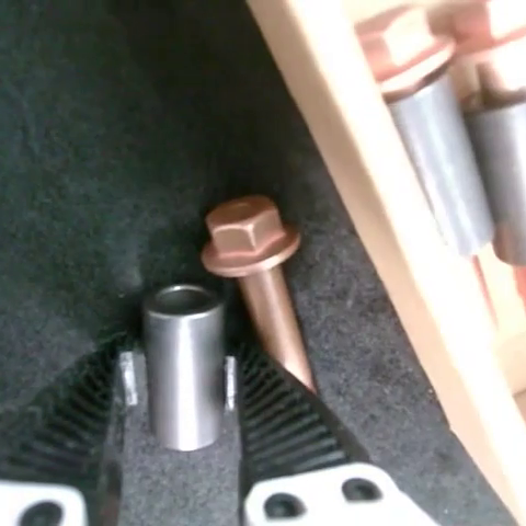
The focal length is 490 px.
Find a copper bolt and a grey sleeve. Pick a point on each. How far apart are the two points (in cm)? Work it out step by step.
Copper bolt: at (258, 287), depth ≈ 11.2 cm
Grey sleeve: at (182, 329), depth ≈ 10.4 cm
Offset across the image ≈ 1.9 cm
Depth offset = 11.2 - 10.4 = 0.8 cm
Distance = sqrt(offset across the image^2 + depth offset^2) = sqrt(1.9^2 + 0.8^2) = 2.1 cm
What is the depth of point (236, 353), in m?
0.116
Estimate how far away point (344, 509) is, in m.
0.075
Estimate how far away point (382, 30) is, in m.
0.093
